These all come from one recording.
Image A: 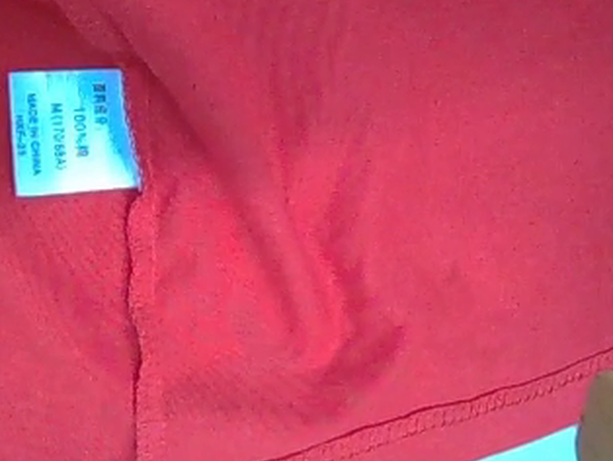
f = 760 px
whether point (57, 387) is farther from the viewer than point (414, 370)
no
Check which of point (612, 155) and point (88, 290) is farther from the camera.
point (612, 155)
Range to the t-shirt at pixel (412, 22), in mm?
217 millimeters
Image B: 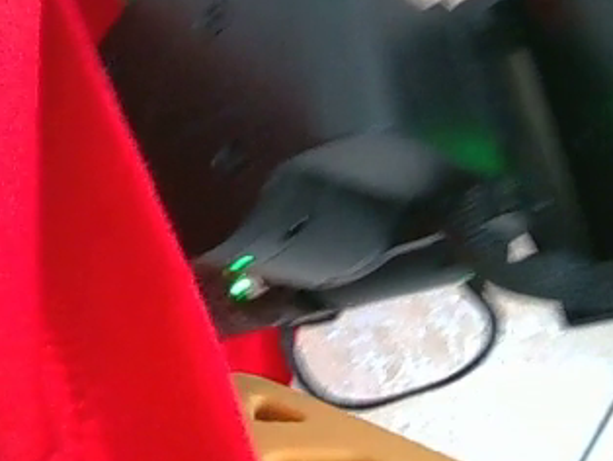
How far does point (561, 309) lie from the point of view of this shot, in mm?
186 millimeters
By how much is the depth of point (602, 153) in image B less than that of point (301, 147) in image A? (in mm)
35 millimeters
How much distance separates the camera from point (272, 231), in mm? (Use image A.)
208 millimeters
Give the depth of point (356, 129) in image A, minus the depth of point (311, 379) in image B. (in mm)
-175 millimeters
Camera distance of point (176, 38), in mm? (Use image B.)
147 millimeters
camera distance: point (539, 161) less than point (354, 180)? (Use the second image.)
no
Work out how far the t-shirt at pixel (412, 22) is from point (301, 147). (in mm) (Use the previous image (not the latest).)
49 millimeters
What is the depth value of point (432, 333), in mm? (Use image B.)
406 millimeters
